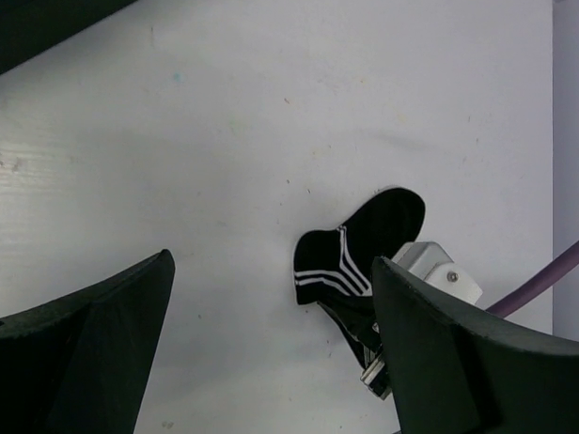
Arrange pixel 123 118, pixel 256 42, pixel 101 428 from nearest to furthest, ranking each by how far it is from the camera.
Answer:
pixel 101 428 < pixel 123 118 < pixel 256 42

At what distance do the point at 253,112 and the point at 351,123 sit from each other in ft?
0.392

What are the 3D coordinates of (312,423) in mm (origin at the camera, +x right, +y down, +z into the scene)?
(23, 204, 359)

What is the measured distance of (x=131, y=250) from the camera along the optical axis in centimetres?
26.7

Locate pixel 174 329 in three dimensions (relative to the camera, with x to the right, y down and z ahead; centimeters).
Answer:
(-9.0, 8.7, 28.4)

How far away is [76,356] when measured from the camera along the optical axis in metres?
0.081

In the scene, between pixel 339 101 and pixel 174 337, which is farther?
pixel 339 101

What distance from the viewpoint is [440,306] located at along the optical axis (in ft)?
0.303

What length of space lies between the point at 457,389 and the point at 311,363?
306 millimetres

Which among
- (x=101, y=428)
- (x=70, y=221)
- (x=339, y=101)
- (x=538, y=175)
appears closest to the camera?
(x=101, y=428)

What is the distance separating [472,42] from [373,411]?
0.523m

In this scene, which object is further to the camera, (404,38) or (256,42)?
(404,38)

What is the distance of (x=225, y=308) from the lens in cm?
30.8

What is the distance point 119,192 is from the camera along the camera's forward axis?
0.263 meters

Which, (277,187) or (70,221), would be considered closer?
(70,221)

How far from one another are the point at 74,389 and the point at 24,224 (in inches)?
7.67

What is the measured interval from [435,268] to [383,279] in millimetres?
84

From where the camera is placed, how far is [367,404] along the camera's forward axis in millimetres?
404

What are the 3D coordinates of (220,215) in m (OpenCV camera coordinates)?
(-0.058, -0.001, 0.307)

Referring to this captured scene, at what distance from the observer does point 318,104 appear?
369 millimetres

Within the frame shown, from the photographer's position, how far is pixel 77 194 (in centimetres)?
24.7

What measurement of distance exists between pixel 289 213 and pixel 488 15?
0.488 metres

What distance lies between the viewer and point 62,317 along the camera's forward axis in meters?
0.081
